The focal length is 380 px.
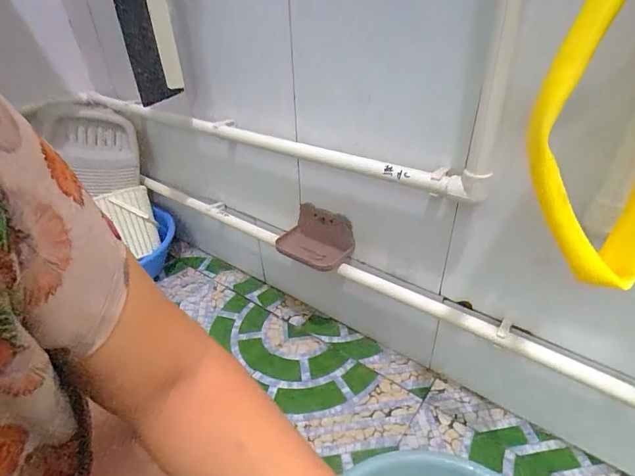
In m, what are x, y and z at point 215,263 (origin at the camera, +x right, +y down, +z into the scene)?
(-0.281, 0.070, 1.054)

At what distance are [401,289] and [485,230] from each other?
0.17 meters

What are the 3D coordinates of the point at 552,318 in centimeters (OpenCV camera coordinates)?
(34.7, 11.9, 56.3)

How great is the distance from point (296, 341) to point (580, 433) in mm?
520

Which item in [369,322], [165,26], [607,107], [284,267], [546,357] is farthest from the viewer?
[284,267]

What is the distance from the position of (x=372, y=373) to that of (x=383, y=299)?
0.475ft

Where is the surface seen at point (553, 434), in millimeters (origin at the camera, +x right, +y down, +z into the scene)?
(393, 328, 636)

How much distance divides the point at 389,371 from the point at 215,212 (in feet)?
1.64

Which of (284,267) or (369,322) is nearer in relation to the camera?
(369,322)

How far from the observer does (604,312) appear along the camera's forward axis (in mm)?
515

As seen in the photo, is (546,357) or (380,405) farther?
(380,405)

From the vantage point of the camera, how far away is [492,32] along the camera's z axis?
0.36m

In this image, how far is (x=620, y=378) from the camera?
1.655 feet

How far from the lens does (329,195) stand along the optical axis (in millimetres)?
695

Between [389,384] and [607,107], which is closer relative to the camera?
[607,107]

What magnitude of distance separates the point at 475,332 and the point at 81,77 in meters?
1.04

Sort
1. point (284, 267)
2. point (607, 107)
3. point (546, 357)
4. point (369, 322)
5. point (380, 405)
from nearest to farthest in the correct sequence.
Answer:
point (607, 107)
point (546, 357)
point (380, 405)
point (369, 322)
point (284, 267)

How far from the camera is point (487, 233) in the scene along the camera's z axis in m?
0.55

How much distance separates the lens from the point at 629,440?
57.2cm

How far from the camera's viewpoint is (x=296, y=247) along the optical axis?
714 mm

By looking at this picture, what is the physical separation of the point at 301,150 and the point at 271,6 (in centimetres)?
20.8

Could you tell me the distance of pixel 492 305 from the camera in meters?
0.61

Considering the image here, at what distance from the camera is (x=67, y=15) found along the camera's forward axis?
876 mm
